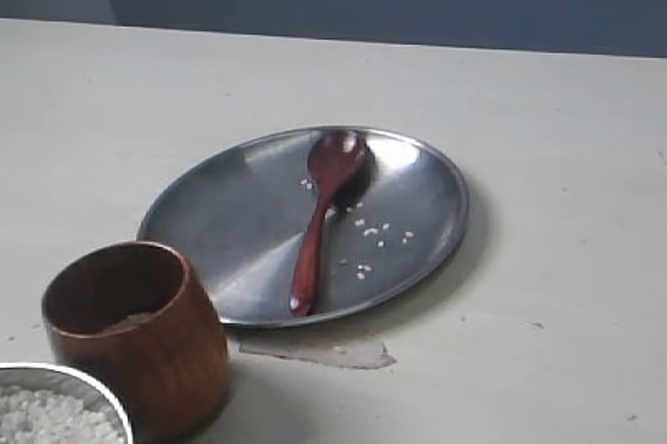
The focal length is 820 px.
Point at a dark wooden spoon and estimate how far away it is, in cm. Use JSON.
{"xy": [339, 153], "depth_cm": 52.8}
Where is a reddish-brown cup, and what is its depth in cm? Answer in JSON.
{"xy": [136, 325], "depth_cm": 32.9}
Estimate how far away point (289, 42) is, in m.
0.713
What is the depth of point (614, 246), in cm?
44.3
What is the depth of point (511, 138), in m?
0.541
